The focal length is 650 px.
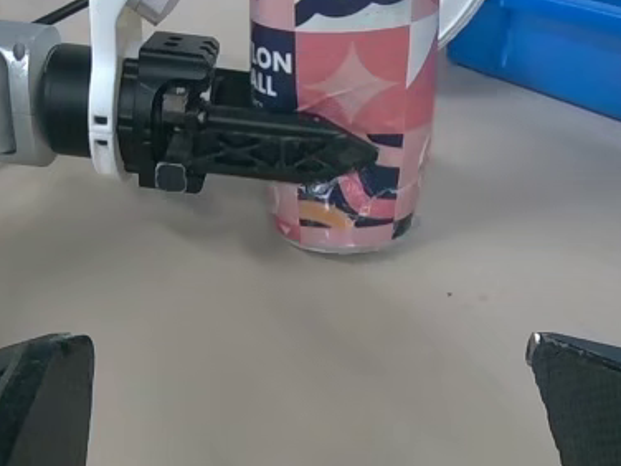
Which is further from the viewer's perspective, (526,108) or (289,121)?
(526,108)

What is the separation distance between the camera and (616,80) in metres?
0.366

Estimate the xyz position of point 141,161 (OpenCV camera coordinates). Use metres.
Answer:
(-0.067, -0.028, 0.254)

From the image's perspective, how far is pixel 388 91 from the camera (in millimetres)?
245

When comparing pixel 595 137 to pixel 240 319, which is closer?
pixel 240 319

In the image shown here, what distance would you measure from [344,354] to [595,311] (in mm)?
97

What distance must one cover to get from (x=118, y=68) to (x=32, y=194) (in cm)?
11.6

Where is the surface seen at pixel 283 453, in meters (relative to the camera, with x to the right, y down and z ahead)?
(-0.008, 0.068, 0.194)

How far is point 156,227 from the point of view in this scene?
0.986 ft

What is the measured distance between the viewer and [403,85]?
0.246 meters

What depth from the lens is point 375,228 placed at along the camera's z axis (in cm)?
27.1

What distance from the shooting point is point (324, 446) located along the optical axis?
19.7cm

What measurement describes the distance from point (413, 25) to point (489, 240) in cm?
10.1

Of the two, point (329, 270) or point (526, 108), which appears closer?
point (329, 270)

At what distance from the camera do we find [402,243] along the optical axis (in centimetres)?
28.8

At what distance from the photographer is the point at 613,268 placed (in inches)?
10.73

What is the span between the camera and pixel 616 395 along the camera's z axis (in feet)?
0.263

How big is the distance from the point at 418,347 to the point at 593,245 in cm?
10.3

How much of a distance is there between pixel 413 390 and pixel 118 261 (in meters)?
0.141

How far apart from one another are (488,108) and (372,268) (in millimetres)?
167

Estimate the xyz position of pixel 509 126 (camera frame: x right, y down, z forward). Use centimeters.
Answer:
(10.9, -5.8, 37.5)
